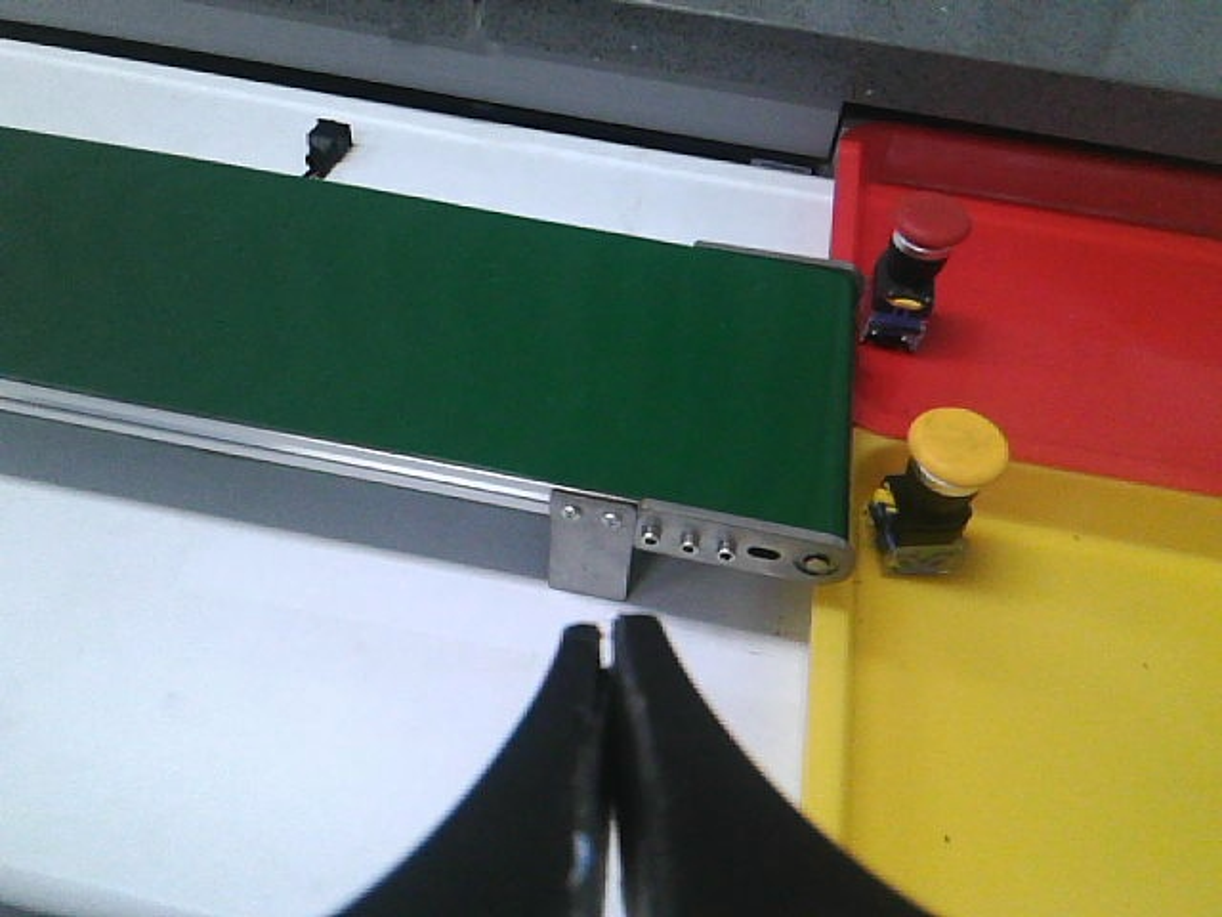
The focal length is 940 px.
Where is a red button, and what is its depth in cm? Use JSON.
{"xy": [930, 220], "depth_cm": 44.7}
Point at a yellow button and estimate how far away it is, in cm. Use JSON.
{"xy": [961, 449], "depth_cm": 36.0}
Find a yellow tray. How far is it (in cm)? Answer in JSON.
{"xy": [1016, 730], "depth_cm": 36.8}
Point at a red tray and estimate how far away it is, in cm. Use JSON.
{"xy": [1075, 329], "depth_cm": 51.5}
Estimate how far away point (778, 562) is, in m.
0.35
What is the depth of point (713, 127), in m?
0.60
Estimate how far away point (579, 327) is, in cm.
40.3
